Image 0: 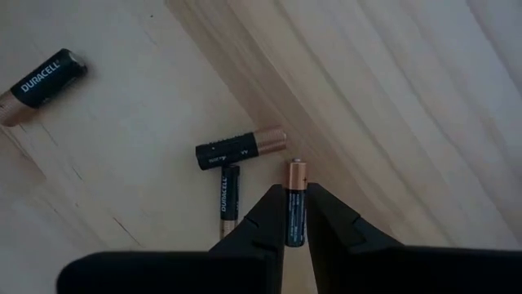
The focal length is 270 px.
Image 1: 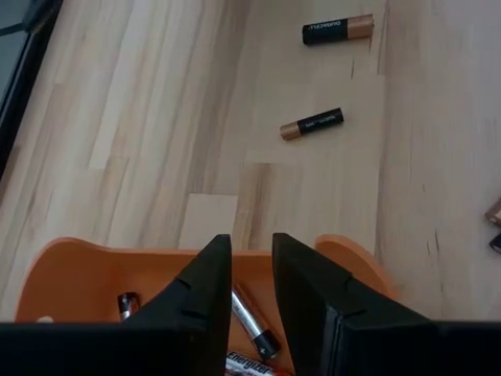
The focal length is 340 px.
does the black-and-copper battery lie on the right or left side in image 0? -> left
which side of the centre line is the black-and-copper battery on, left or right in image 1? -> right
